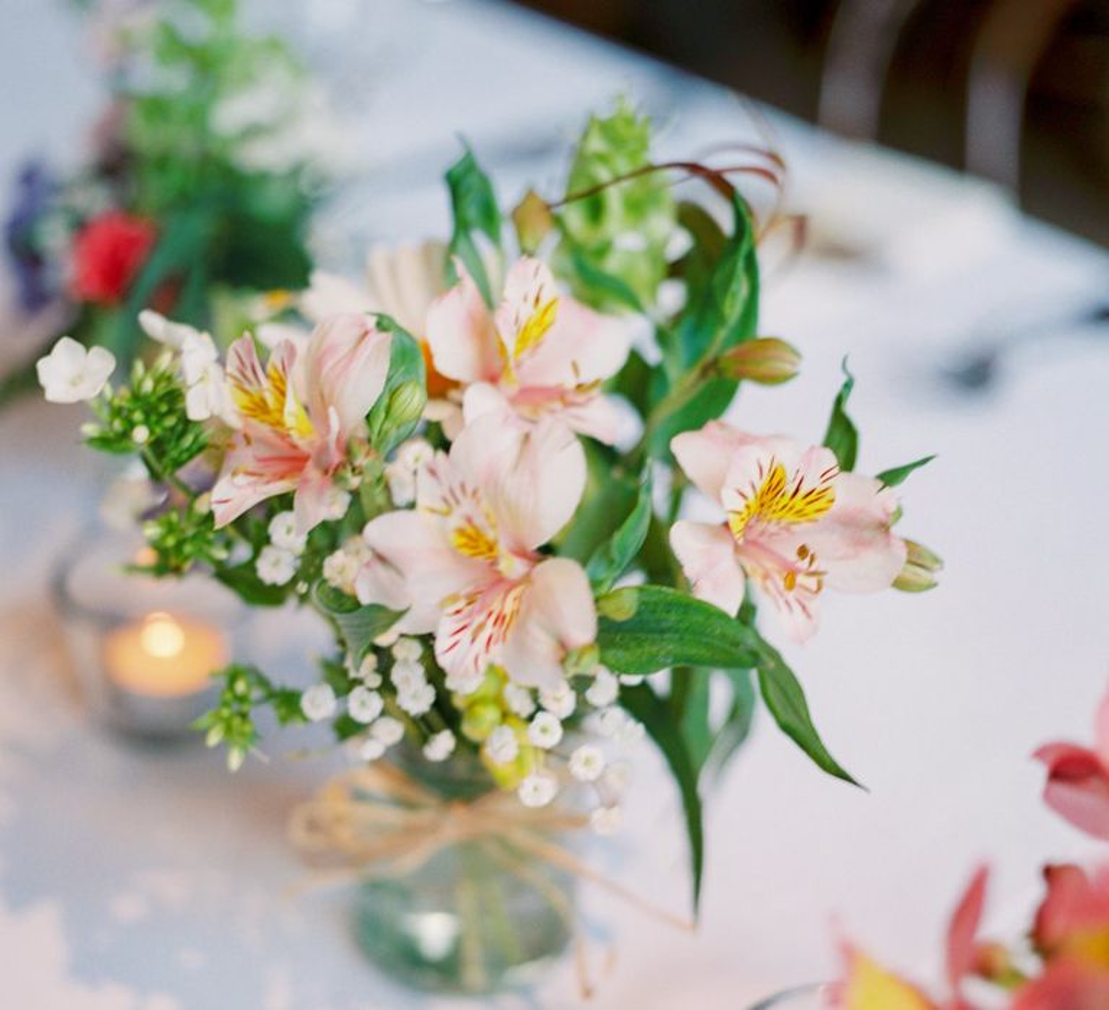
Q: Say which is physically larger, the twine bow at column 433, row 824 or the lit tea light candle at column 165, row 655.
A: twine bow
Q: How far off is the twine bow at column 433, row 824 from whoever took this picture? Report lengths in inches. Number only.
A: 22.0
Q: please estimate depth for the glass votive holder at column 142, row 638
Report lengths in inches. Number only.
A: 24.8
